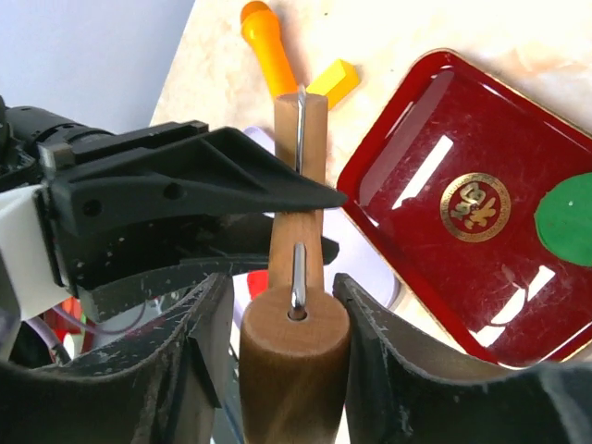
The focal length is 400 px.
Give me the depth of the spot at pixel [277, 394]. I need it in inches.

4.0

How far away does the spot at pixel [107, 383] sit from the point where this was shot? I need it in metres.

0.051

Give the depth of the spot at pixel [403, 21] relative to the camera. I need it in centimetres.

38.2

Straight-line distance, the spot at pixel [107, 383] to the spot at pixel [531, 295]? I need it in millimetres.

306

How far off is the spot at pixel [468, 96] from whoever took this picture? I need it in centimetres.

33.0

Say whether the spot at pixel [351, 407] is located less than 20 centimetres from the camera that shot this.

Yes

